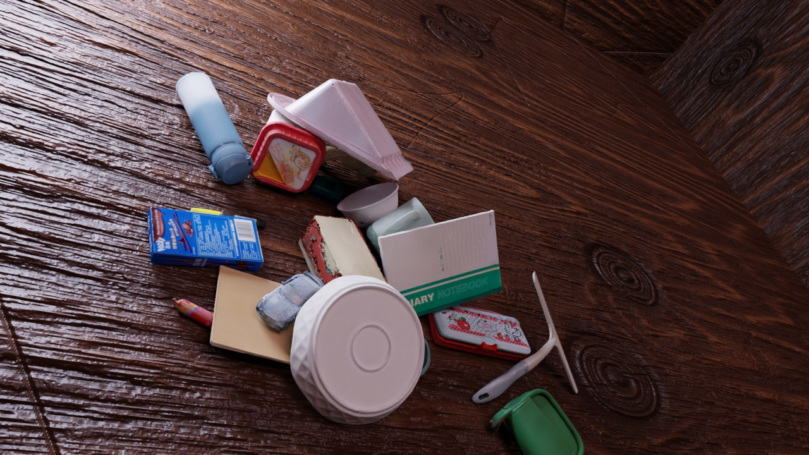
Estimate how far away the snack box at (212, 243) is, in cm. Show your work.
Opposite edges: (148, 235), (260, 243)
Physical size ≈ 16.4 cm
Apparent size = √((260 - 148)² + (243 - 235)²) = 112 px
Focal length ≈ 580 px
Depth = focal length × physical size / apparent size = 580 × 16.4 / 112 = 84.9 cm
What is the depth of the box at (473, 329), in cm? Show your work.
Opposite edges: (429, 323), (527, 341)
Physical size ≈ 17.7 cm
Apparent size = √((527 - 429)² + (341 - 323)²) = 100 px
Depth = focal length × physical size / apparent size = 580 × 17.7 / 100 = 102.7 cm
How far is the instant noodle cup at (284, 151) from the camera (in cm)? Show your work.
Opposite edges: (256, 139), (316, 174)
Physical size ≈ 12.4 cm
Apparent size = √((316 - 256)² + (174 - 139)²) = 69 px
Depth = focal length × physical size / apparent size = 580 × 12.4 / 69 = 104.2 cm
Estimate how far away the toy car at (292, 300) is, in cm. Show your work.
Opposite edges: (265, 322), (313, 274)
Physical size ≈ 9.9 cm
Apparent size = √((313 - 265)² + (322 - 274)²) = 68 px
Depth = focal length × physical size / apparent size = 580 × 9.9 / 68 = 84.4 cm
